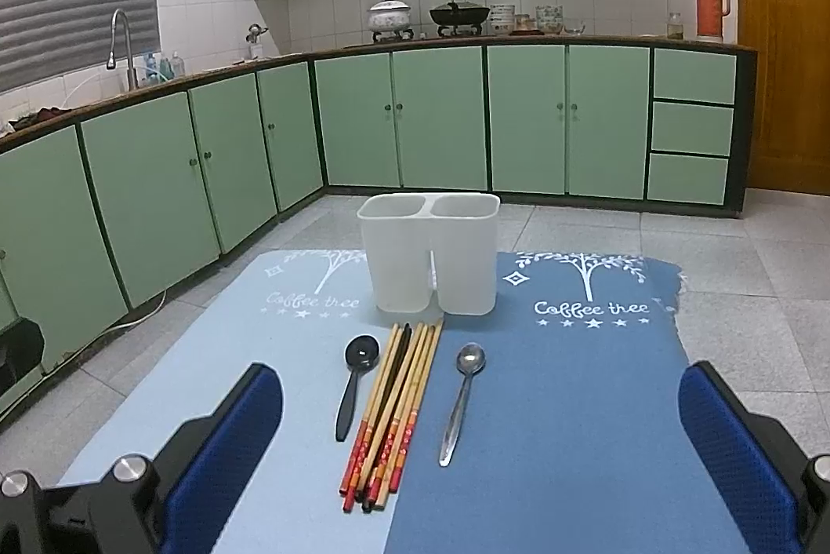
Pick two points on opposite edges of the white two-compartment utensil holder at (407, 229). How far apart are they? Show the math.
Real size ≈ 14.1 cm
Edges: (366, 250), (495, 254)
Size in pixels = sqrt((495 - 366)^2 + (254 - 250)^2) = 129 px
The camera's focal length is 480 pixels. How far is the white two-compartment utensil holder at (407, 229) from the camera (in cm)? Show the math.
Distance from the camera = focal length * real size / size in pixels = 480 * 14.1 / 129 = 52.5 cm
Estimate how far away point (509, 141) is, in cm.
217.4
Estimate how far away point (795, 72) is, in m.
2.091
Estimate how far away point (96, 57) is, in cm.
149.8
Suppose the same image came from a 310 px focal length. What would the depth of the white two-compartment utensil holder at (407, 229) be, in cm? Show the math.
Distance from the camera = focal length * real size / size in pixels = 310 * 14.1 / 129 = 33.9 cm
